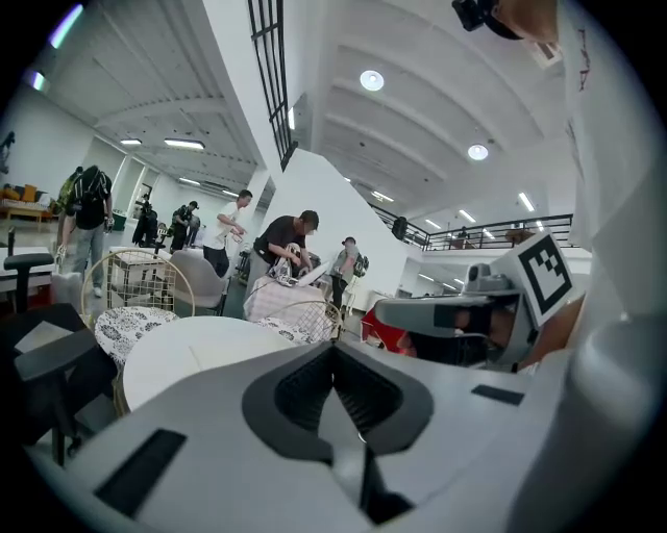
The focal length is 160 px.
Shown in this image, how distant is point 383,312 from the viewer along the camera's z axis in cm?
14.8

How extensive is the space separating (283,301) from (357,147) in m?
6.346

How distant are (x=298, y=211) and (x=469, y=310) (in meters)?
3.928

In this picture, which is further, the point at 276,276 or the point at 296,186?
the point at 296,186

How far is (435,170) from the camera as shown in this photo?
4853 mm

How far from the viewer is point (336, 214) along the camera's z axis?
3812 mm

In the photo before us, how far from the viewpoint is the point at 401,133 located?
4.047 meters

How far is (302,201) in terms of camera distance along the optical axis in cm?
367.2

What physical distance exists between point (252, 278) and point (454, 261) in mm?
5771

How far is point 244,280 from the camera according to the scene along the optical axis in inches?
116.71

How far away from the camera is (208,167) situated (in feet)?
11.387

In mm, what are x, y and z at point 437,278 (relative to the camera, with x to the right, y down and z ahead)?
(4732, 564, 6383)

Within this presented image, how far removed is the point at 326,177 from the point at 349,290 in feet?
9.786

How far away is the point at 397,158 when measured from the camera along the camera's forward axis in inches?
199.22

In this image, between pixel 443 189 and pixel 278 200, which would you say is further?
pixel 443 189

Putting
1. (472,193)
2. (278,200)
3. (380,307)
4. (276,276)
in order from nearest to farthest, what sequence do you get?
(380,307) → (276,276) → (278,200) → (472,193)

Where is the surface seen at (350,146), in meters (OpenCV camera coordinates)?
(0.675, -4.628, 5.168)

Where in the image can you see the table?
(198, 350)
